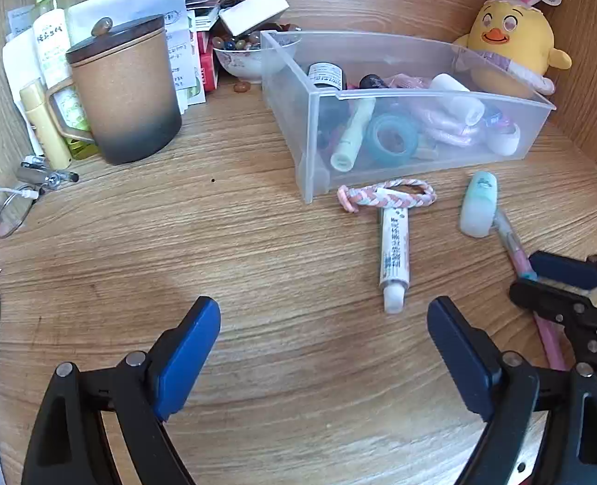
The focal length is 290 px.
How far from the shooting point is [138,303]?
0.465 ft

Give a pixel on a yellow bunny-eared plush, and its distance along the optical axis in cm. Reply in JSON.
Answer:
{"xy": [510, 35], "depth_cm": 23.3}

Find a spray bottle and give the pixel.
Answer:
(48, 16)

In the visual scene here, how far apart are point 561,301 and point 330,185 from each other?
0.531ft

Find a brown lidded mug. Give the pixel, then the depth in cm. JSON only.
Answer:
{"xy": [125, 95], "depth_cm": 16.6}

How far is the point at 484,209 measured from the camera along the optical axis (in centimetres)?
16.5

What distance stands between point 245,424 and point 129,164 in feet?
0.732

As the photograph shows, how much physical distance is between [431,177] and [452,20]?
37.1 centimetres

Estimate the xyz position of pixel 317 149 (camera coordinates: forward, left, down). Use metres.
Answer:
(0.155, -0.011, -0.052)

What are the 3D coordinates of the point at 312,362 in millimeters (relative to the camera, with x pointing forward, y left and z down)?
(126, -6, 57)

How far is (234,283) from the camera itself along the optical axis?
0.151m

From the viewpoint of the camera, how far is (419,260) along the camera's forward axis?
15.9 cm

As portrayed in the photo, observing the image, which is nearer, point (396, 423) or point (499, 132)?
point (396, 423)

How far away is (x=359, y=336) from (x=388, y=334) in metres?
0.015

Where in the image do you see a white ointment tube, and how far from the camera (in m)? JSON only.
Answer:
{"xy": [394, 252], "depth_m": 0.145}

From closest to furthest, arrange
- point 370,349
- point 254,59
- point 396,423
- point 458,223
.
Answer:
1. point 396,423
2. point 370,349
3. point 458,223
4. point 254,59

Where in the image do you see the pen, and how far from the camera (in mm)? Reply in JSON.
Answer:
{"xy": [508, 239], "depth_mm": 160}

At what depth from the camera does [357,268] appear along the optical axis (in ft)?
0.514

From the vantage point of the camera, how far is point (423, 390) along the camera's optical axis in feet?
0.373

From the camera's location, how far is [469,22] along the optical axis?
0.318 meters

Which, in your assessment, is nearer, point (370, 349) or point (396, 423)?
point (396, 423)

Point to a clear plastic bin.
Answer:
(445,96)

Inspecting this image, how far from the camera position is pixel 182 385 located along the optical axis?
7.6cm
